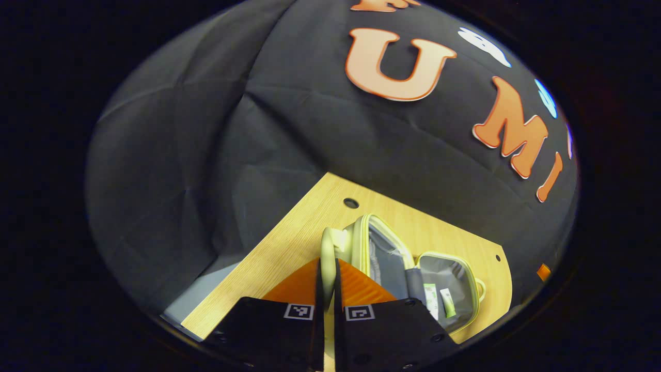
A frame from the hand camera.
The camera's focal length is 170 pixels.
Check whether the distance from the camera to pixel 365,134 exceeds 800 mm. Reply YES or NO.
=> NO
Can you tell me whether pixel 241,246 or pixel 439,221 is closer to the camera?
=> pixel 439,221
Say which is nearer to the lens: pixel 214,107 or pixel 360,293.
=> pixel 360,293
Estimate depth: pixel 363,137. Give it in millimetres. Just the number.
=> 541
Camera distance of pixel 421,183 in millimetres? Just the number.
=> 553
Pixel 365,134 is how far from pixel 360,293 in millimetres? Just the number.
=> 544
